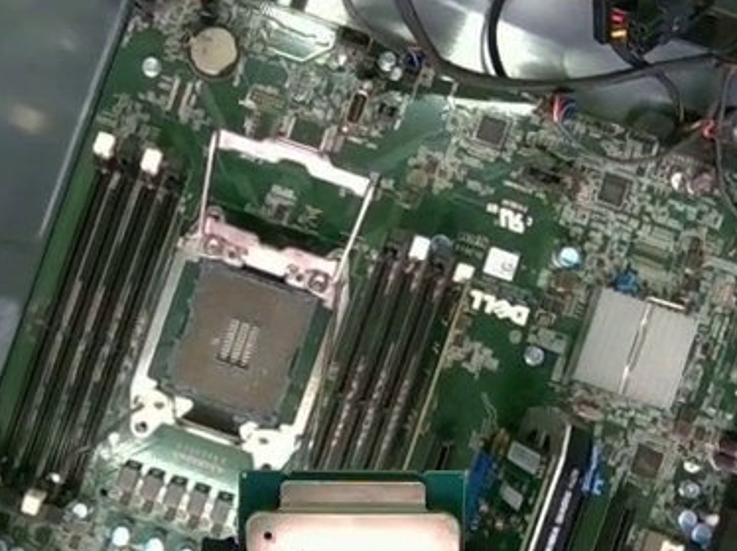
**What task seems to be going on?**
A processor seems to be being installed in or removed from a computer's socket.

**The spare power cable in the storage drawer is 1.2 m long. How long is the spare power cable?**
1.2 m

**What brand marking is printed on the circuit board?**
The board has DELL printed on it in white letters.

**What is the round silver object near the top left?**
It is a coin cell battery.

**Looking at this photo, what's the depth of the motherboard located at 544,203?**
The camera is 34.3 centimeters from the motherboard located at 544,203.

